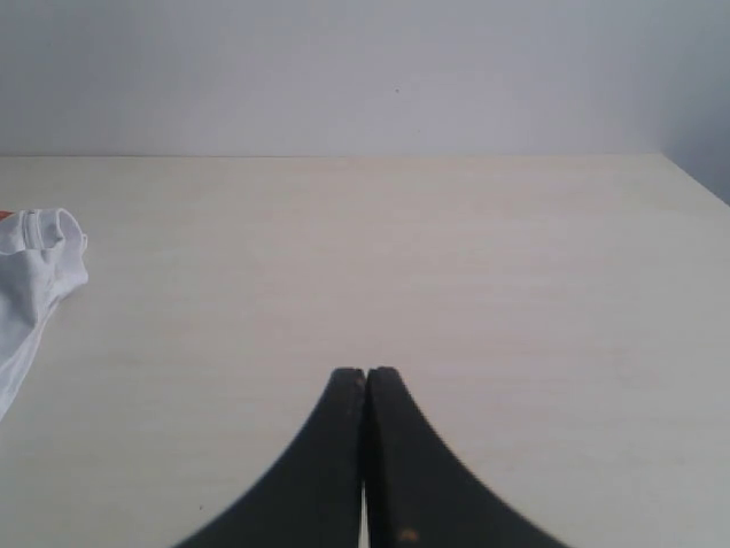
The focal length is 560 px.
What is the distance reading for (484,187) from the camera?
0.606 meters

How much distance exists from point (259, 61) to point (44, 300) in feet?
1.112

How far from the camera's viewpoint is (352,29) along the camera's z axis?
1.905 feet

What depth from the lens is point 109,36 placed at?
1.865 ft

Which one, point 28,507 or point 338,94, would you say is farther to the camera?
point 338,94

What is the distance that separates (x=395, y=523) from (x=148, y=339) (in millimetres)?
361

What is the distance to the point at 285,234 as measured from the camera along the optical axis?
1.681 ft

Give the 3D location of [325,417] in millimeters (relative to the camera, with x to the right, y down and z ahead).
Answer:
(-6, 23, 94)

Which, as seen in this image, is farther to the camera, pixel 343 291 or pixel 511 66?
pixel 511 66

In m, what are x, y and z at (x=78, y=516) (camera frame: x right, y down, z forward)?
(-0.144, 0.122, 0.292)

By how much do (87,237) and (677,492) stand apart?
1.559 feet

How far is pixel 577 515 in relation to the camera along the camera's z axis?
30.3cm

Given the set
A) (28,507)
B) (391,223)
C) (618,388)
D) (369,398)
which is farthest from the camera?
(391,223)

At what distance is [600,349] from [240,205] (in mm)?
348

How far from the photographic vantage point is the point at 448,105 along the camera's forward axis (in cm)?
63.6

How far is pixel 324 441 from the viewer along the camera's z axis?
0.087 meters

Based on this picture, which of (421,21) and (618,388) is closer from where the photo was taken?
(618,388)

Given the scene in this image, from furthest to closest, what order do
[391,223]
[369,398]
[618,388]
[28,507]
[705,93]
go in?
[705,93] > [391,223] > [618,388] > [28,507] > [369,398]

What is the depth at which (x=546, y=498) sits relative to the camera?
1.017 ft

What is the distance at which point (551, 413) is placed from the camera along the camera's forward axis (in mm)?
356

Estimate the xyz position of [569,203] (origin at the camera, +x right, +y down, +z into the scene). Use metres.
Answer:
(0.210, -0.072, 0.581)

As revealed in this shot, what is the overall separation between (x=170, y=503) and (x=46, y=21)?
19.60 inches

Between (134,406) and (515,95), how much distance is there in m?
0.506
